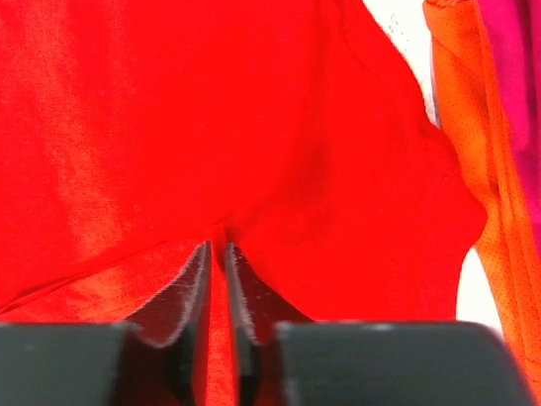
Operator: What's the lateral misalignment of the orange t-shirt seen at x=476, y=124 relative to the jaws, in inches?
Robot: 3.4 in to the right.
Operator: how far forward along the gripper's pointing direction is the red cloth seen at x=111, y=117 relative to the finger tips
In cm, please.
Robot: 5.3 cm.
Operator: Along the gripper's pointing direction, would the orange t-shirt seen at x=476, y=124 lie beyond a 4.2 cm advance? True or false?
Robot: False.
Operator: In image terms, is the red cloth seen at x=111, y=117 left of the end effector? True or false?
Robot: True.
